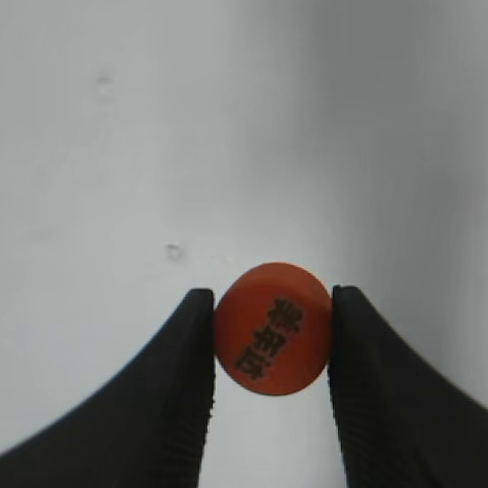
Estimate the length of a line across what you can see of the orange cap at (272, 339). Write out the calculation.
True size ≈ 3.1 cm
Edge pixels: (271, 396), (274, 262)
Size in pixels = sqrt((274 - 271)^2 + (396 - 262)^2) = 134 px
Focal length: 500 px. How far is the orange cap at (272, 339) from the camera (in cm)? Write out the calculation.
Distance from the camera = focal length * true size / size in pixels = 500 * 3.1 / 134 = 11.6 cm
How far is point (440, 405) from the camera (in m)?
0.073
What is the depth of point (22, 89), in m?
0.228
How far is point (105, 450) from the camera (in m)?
0.062
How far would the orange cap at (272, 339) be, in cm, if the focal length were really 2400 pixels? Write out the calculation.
Distance from the camera = focal length * true size / size in pixels = 2400 * 3.1 / 134 = 55.5 cm
